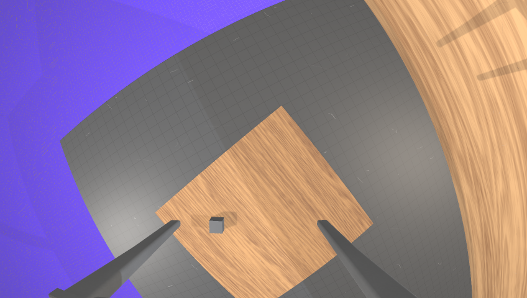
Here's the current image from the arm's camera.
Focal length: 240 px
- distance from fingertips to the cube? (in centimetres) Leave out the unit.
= 25.5
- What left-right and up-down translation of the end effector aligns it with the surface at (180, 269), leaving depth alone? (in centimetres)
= left 15.0 and down 18.8
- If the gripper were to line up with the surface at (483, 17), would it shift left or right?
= right
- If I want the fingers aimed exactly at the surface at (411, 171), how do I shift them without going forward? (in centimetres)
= right 30.6 and up 0.4
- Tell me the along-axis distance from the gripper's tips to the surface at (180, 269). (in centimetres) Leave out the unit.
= 25.6
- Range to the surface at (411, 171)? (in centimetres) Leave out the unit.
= 41.8
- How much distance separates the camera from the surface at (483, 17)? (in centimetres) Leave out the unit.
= 21.0
